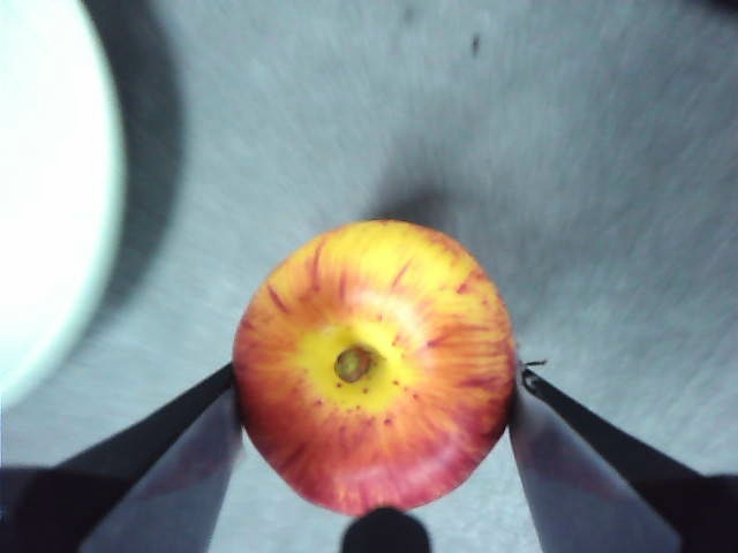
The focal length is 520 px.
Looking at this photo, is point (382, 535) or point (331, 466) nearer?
point (382, 535)

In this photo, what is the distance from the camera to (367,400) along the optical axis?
108 mm

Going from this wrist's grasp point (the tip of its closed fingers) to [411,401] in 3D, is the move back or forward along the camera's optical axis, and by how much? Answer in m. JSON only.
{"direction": "back", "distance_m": 0.027}

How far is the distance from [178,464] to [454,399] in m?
0.053

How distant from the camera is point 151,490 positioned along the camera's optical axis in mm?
82

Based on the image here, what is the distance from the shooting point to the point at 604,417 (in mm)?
188

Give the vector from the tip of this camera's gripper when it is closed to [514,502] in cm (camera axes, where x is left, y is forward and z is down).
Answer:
(-5.1, 6.0, 5.9)

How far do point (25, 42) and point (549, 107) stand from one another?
183 mm

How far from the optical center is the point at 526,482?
0.114 metres

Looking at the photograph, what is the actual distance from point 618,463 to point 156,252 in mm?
166

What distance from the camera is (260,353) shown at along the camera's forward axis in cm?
11.3

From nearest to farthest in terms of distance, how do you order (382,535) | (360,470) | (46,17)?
1. (382,535)
2. (360,470)
3. (46,17)

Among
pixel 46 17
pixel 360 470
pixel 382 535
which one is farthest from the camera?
pixel 46 17

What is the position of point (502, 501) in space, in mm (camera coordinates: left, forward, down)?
(-46, 194, 84)

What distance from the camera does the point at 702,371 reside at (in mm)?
184

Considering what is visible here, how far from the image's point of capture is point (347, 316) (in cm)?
10.9

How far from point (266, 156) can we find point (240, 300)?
54mm

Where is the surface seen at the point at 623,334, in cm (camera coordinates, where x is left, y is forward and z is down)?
(-8.7, 18.5, 2.1)

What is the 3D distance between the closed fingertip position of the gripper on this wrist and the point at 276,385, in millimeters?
32

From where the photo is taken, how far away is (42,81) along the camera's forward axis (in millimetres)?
182

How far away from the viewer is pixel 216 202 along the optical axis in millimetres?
189

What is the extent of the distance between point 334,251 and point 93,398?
0.141 metres

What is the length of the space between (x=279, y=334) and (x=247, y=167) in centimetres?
9.5

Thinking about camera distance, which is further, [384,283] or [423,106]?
[423,106]

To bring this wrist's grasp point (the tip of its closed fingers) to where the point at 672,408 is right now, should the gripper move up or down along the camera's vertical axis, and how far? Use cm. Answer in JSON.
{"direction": "down", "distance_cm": 2.2}

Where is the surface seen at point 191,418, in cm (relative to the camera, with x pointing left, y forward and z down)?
(3.4, 9.6, 2.7)

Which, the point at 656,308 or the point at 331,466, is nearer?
the point at 331,466
